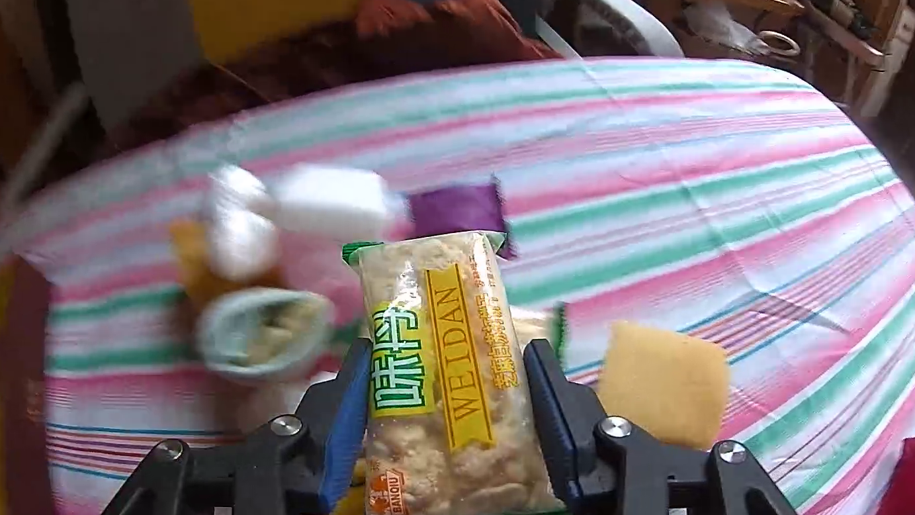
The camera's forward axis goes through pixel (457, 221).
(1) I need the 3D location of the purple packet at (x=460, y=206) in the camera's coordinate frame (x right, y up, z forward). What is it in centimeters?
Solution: 0.7, 2.0, 24.1
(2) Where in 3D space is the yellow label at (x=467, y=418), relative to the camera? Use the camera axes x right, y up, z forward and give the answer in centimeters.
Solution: 0.5, -4.6, 9.7
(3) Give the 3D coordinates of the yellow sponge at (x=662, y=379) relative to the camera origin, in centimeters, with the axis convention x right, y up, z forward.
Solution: 9.7, -6.3, 15.9
